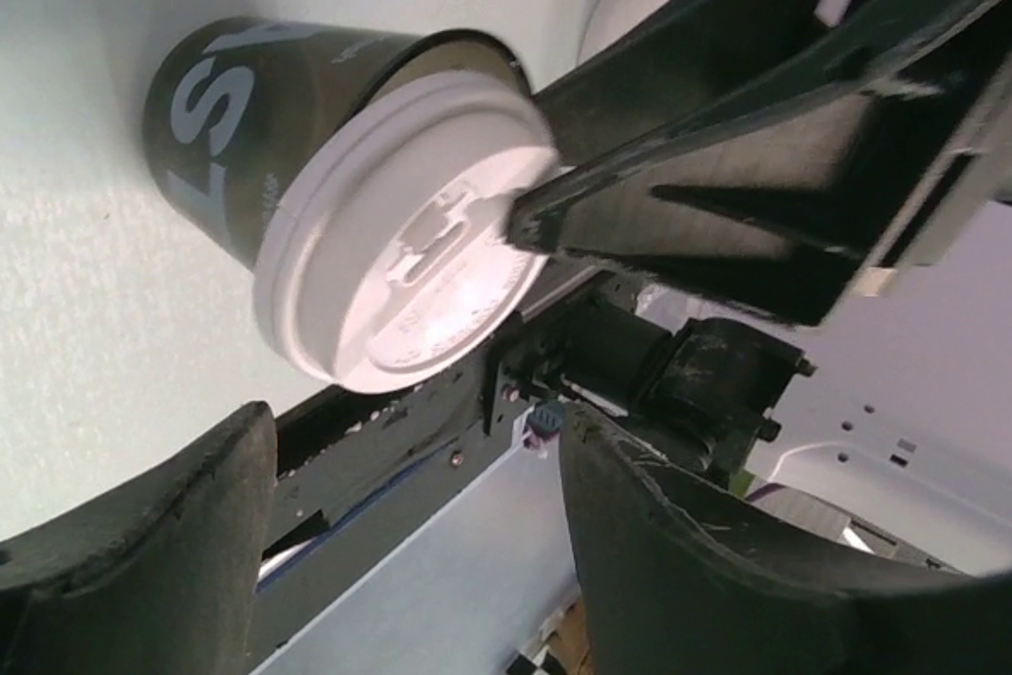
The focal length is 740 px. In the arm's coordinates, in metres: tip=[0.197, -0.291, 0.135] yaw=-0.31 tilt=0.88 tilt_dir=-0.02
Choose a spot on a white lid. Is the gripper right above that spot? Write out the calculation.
White lid: at (391, 278)
Where the gripper would land: (330, 364)
Error right in the picture ≈ 0.014 m
Error up in the picture ≈ 0.018 m
Picture right, in the arm's axes = (cos(yaw), sin(yaw)) = (cos(-0.31), sin(-0.31)) = (0.952, -0.305)
Picture up, in the arm's axes = (-sin(yaw), cos(yaw)) = (0.305, 0.952)
Move = error right · picture right + error up · picture up = 0.014 · (0.952, -0.305) + 0.018 · (0.305, 0.952) = (0.019, 0.013) m
New position = tip + move = (0.197, -0.291) + (0.019, 0.013) = (0.216, -0.278) m
Distance to move = √(0.019² + 0.013²) = 0.023 m
Lined up (within 0.02 m)? 0.023 ≥ 0.02, so no
